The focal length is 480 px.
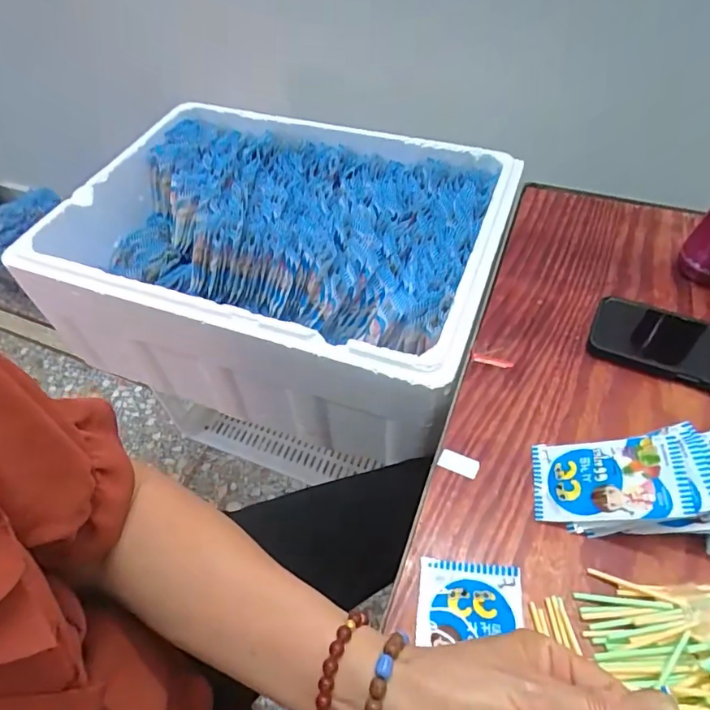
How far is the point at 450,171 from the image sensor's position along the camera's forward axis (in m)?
0.696

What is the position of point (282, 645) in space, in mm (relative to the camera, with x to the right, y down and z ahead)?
(-39, 154, 252)

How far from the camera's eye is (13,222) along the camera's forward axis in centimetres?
146.0

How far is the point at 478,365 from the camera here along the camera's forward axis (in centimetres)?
47.9

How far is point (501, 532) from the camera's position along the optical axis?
0.374 meters

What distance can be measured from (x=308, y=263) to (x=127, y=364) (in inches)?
11.92

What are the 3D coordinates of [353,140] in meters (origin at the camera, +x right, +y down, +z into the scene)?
(-0.003, -0.327, 0.742)

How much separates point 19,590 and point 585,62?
75.7 cm

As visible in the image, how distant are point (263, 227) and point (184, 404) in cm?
63.2

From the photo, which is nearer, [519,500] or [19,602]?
[19,602]

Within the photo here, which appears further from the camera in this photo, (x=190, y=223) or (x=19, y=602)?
(x=190, y=223)

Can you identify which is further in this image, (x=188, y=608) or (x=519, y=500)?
(x=519, y=500)

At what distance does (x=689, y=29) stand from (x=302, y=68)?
510 millimetres

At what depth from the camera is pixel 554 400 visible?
45.2 cm

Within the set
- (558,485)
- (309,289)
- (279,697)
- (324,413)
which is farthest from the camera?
(309,289)

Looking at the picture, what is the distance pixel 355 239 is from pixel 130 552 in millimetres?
456

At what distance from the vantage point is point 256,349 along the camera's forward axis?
1.708ft

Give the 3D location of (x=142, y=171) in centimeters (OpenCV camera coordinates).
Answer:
(-32.7, -28.3, 74.1)

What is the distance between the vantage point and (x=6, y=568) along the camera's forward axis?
19.6cm

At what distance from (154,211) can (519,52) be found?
0.565m

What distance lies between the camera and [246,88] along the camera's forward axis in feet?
2.145

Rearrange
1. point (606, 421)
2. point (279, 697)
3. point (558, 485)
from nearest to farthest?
point (279, 697), point (558, 485), point (606, 421)

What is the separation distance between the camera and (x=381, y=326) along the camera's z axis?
55.1cm
